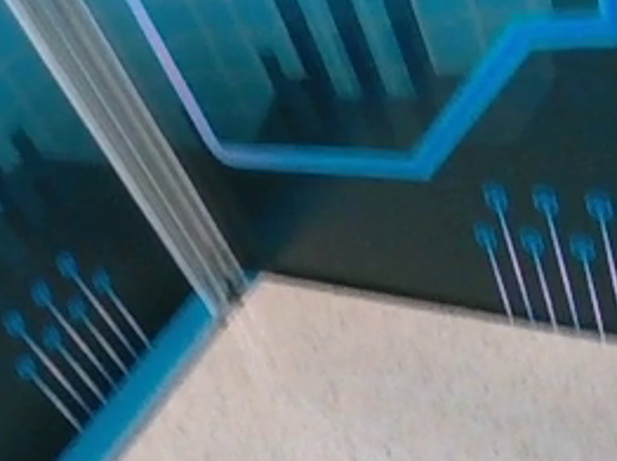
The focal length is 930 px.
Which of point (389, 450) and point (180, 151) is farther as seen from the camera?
point (180, 151)

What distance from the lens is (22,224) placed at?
78.7 cm

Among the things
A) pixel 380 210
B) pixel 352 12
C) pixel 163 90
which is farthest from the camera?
pixel 163 90

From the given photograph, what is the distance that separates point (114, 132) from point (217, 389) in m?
0.25

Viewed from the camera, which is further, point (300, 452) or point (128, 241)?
point (128, 241)

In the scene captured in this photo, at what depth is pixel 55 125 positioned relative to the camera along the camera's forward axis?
80.4 cm

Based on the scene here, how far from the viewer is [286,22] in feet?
2.19

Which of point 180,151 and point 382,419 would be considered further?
point 180,151

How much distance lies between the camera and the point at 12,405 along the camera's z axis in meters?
0.79

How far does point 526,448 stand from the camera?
653 millimetres

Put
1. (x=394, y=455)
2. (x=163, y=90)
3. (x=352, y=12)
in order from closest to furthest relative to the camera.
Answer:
(x=352, y=12)
(x=394, y=455)
(x=163, y=90)

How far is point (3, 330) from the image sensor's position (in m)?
0.78

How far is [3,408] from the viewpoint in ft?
2.58

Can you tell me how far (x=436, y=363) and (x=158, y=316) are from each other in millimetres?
306

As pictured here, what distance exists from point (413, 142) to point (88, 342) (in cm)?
36.9

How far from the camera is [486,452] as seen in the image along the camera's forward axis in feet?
2.17

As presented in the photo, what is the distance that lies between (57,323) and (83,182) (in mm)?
131

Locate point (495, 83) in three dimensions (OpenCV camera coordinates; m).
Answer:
(0.114, -0.089, 0.605)

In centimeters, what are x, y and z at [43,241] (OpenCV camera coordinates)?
(-23.6, 0.9, 80.6)

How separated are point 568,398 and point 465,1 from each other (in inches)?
11.33

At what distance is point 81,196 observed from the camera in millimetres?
831

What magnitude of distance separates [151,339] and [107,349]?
5.6 cm

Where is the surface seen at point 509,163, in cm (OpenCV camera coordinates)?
(13.1, -4.2, 64.3)
